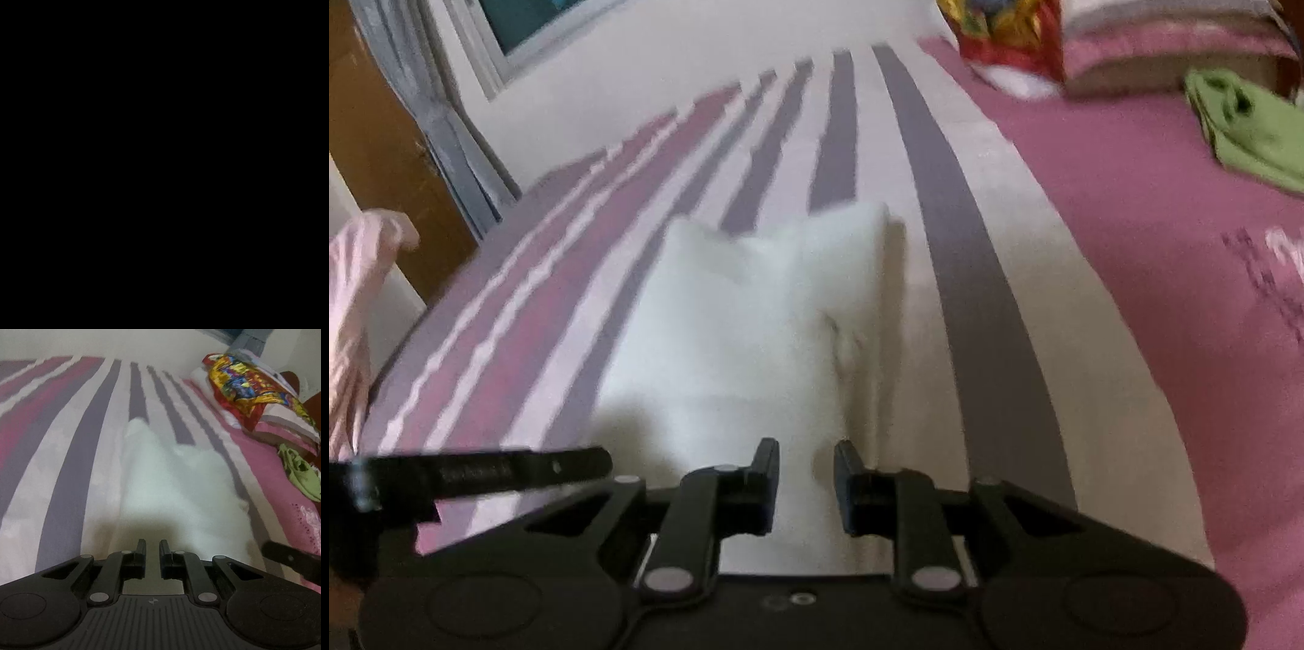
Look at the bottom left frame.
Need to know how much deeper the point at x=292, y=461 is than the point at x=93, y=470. 0.326 meters more distance.
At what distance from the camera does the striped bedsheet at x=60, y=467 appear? Roughly 0.248 meters.
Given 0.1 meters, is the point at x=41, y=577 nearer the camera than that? Yes.
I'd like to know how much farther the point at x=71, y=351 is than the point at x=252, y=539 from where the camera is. The gap is 0.560 meters.
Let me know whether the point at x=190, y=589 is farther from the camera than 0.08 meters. No.
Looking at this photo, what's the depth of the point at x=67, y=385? Maybe 0.479 meters.
